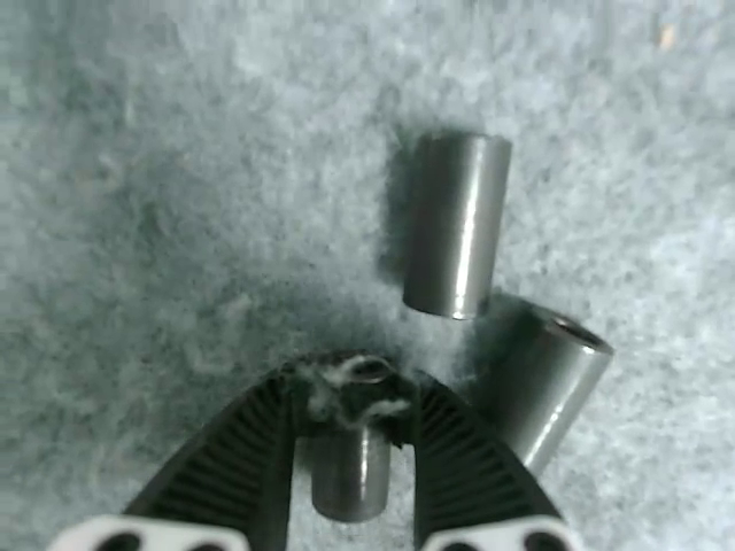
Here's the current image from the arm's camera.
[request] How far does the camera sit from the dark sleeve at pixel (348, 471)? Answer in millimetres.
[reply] Maybe 107 millimetres.
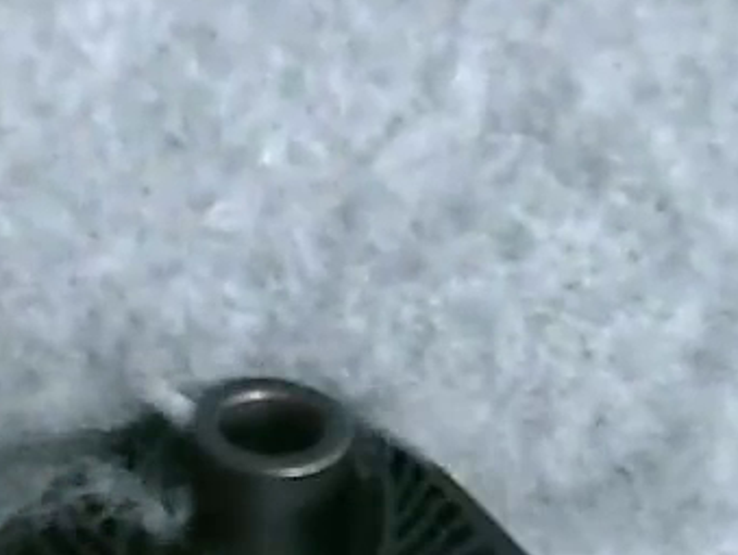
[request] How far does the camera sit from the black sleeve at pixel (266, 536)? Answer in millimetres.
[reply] Maybe 108 millimetres.
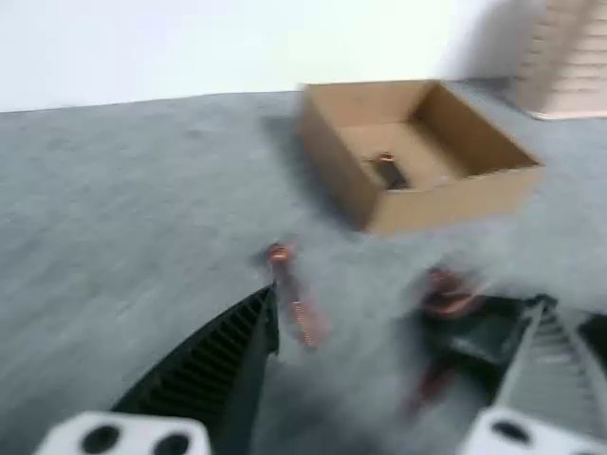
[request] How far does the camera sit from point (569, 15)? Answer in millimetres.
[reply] Maybe 479 millimetres.
